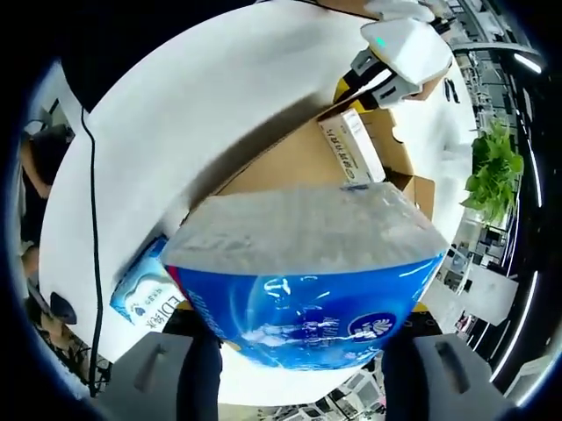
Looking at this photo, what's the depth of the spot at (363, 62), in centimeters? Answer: 16 cm
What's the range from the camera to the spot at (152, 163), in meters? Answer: 0.18 m
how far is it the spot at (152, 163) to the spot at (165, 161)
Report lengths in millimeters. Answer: 19 mm
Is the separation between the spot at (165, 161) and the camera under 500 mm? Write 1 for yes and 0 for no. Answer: 1
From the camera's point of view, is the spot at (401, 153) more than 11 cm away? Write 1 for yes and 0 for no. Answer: 1
